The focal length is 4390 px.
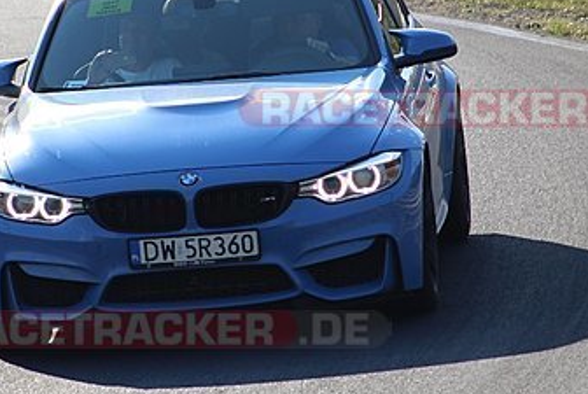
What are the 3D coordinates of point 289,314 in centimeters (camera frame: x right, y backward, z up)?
(-2, -1761, -47)

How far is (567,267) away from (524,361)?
2.97m

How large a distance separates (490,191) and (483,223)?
1.40 m

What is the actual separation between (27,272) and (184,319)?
65 centimetres

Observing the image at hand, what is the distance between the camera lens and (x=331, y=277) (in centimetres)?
1702

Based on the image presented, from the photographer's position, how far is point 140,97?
60.3ft

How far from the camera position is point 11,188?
682 inches

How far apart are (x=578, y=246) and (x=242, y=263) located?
3.28 meters

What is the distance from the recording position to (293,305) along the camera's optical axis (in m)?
17.1

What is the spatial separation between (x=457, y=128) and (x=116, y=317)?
3555 millimetres

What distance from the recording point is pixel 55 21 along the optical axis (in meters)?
20.0

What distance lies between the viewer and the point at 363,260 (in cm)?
1701

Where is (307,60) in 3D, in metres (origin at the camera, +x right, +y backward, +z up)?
(0.06, -18.98, 0.59)

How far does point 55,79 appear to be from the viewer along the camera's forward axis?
63.3 ft

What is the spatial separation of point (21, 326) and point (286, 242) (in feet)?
3.91

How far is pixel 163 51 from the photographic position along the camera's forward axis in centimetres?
1921

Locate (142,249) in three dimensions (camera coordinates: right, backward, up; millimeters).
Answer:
(-582, -16852, -202)

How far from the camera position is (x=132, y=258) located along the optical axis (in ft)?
55.3
